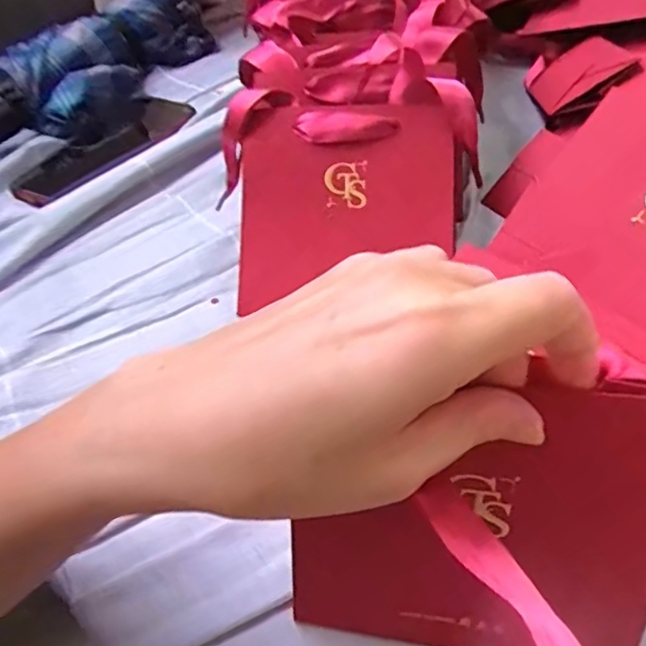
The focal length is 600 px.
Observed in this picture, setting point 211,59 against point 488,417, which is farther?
point 211,59

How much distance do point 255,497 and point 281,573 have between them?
0.509 ft

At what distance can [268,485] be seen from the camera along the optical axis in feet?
0.47

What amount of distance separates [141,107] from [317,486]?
1.786 ft

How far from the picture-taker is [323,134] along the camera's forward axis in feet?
1.31

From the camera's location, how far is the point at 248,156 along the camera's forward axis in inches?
16.34

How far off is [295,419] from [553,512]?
0.12 m

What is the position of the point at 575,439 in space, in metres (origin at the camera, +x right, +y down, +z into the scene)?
(0.083, 0.038, 0.193)

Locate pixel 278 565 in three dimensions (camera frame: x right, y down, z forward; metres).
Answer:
(-0.021, 0.116, 0.286)

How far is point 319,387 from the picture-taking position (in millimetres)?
140

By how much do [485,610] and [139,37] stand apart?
603 millimetres

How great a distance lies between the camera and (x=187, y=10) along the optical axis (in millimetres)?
647

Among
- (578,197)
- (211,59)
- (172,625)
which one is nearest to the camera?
(172,625)

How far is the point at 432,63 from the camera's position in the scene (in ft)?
1.32

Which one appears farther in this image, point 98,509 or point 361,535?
point 361,535

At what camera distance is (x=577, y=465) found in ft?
0.65

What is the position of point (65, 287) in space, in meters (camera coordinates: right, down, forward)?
(-0.180, -0.025, 0.427)

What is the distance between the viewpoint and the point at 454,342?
0.458 feet

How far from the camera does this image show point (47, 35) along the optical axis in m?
0.56

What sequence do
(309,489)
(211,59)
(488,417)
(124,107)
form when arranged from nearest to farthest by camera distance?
(309,489), (488,417), (124,107), (211,59)

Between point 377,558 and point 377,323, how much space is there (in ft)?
0.45

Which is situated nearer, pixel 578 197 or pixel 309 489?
pixel 309 489

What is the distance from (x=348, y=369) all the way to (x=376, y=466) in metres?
0.03
